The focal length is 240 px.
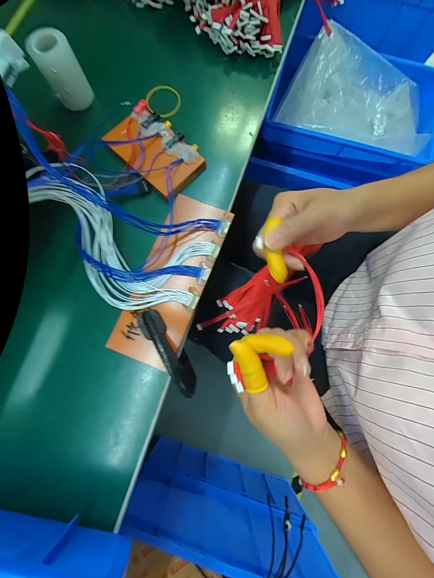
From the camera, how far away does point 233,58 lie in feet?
1.145

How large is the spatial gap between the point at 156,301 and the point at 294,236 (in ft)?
0.531

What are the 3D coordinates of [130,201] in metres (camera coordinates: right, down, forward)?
(-0.107, -0.109, 0.304)

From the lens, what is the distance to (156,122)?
0.313 metres

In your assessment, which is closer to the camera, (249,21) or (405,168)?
(249,21)

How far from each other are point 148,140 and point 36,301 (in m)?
0.340

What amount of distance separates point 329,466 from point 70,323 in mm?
456

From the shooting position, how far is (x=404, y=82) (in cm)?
64.4

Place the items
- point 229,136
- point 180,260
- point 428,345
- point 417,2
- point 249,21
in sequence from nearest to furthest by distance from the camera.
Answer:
point 428,345 → point 180,260 → point 249,21 → point 229,136 → point 417,2

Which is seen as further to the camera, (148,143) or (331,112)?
(331,112)

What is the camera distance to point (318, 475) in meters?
0.235

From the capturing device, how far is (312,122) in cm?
63.9

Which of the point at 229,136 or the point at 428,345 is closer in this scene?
the point at 428,345

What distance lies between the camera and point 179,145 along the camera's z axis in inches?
12.02

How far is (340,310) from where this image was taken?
1.158 ft

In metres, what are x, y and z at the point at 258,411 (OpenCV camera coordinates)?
(0.038, 0.111, 0.222)

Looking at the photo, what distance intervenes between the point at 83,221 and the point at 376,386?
335 mm

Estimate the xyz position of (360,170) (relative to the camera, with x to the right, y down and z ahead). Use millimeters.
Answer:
(387, -321, 660)

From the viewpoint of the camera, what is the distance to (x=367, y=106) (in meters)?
0.648

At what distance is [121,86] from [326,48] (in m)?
0.495

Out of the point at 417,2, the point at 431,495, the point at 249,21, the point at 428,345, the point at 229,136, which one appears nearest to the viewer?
the point at 431,495

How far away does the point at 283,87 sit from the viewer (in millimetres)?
655

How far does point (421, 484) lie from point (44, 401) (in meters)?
0.476
